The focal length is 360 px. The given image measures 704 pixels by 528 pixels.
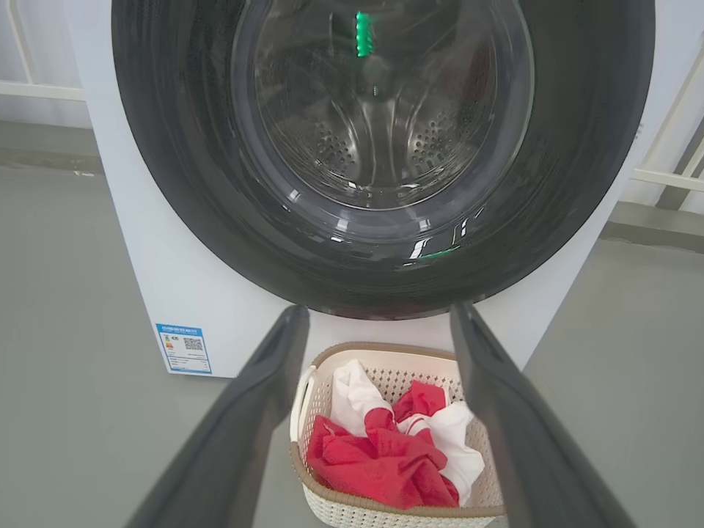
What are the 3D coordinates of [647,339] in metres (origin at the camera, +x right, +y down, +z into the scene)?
(0.698, 0.179, 0.781)

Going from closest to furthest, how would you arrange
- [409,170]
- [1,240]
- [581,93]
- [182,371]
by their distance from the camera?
[581,93] < [409,170] < [182,371] < [1,240]

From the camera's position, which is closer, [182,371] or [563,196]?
[563,196]

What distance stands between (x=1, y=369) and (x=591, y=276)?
133.0cm

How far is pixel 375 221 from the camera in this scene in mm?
444

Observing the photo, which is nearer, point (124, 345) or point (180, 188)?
point (180, 188)

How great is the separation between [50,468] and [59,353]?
0.723ft

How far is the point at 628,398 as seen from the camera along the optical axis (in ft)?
2.10

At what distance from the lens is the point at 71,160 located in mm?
1162

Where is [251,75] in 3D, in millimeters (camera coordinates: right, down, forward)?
(-99, -188, 357)

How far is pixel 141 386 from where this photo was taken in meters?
0.60

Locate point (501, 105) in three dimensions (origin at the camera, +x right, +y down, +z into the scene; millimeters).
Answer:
(155, -163, 351)

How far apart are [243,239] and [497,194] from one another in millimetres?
284

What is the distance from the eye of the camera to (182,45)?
31.1 cm

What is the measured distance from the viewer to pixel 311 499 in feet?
1.28

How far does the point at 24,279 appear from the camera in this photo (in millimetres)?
787

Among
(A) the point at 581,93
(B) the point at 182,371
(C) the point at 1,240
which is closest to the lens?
(A) the point at 581,93

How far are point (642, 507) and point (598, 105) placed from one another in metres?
0.57

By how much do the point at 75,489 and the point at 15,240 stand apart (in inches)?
28.47

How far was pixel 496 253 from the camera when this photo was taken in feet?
1.29

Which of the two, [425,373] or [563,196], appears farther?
[425,373]

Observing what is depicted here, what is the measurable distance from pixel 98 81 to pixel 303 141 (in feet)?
0.66

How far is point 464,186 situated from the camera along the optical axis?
0.41 metres
